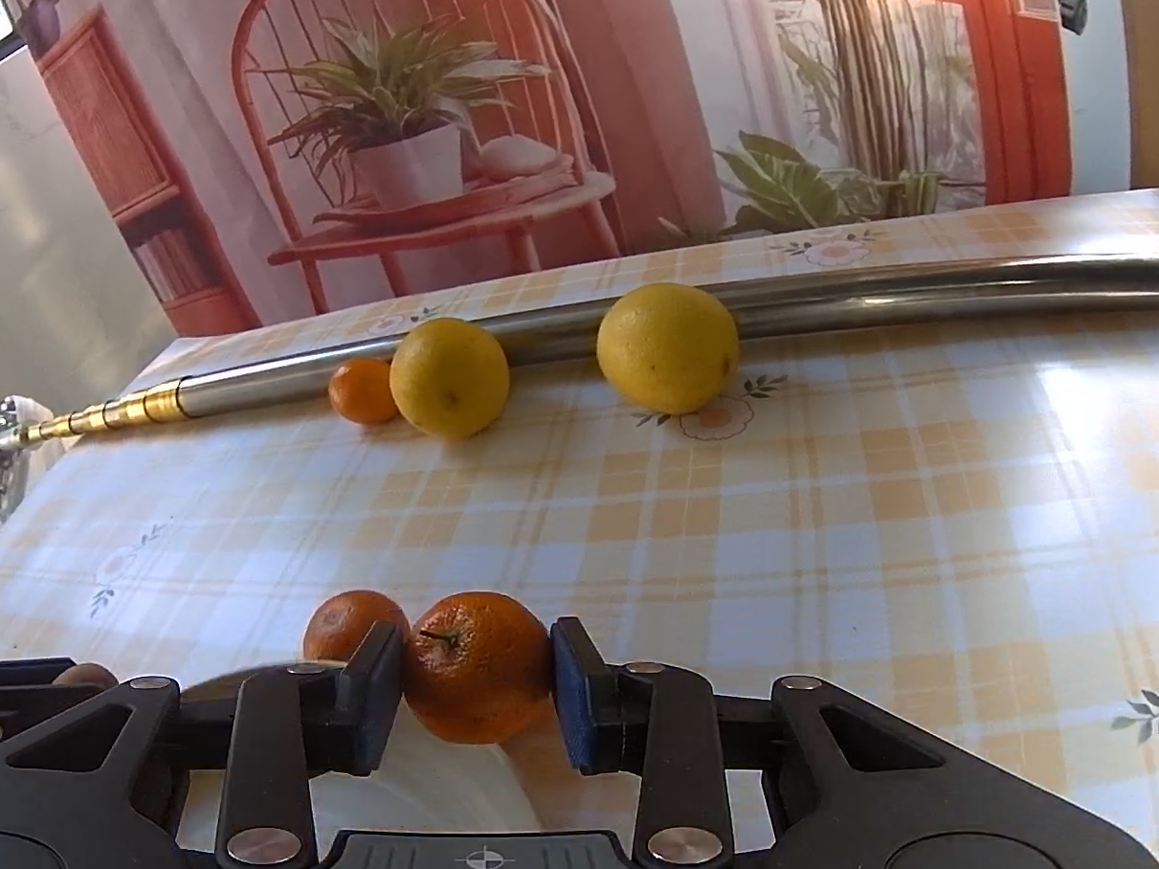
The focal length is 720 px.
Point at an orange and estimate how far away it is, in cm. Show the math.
Position in the image: (479, 657)
Edges: (477, 591), (477, 743)
Size in the image = 743 − 591 = 152 px
True size ≈ 3.0 cm
Distance from the camera = focal length × true size ÷ size in the image = 720 × 3.0 ÷ 152 = 14.2 cm
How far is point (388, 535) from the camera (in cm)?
30.3
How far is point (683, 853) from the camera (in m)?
0.055
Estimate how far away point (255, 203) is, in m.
0.852
